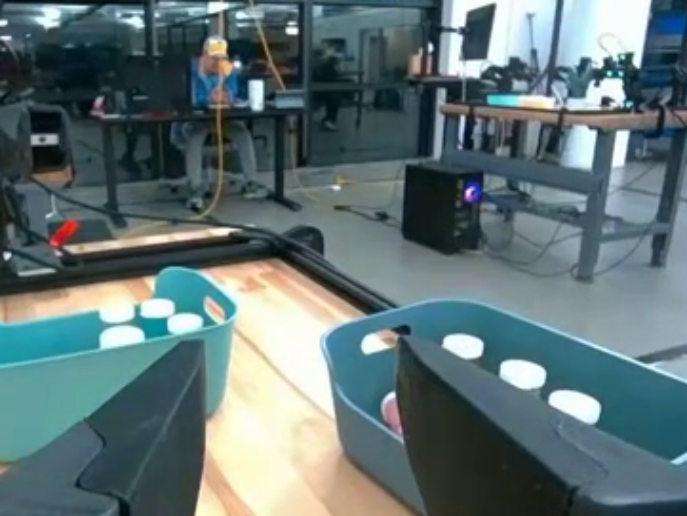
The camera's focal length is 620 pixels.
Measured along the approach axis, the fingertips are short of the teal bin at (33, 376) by 22.9 centimetres.
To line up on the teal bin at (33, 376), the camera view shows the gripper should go down.
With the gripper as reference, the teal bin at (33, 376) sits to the left.
